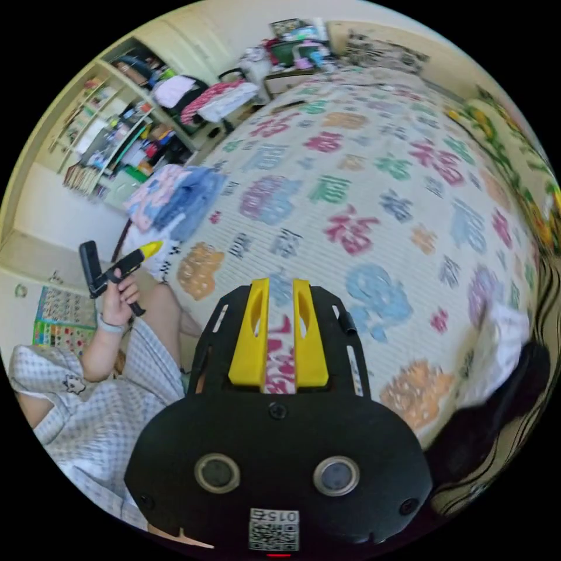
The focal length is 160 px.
Between the spot at 297,159 and the spot at 374,252, which is further from where the shot was taken?
the spot at 297,159
Is the spot at 172,350 more remote from the camera than the spot at 384,172? (yes/no)
yes
I'm trying to figure out if the spot at 409,366 or the spot at 211,254 is closer to the camera. Which?
the spot at 409,366
What's the camera depth reading for the spot at 411,370? Measure in cm.
around 23cm
how far the spot at 297,159 from the spot at 211,254
Measure in cm.
around 36cm
How far does the spot at 411,370 sit from the spot at 374,252? Measure in cm.
around 24cm
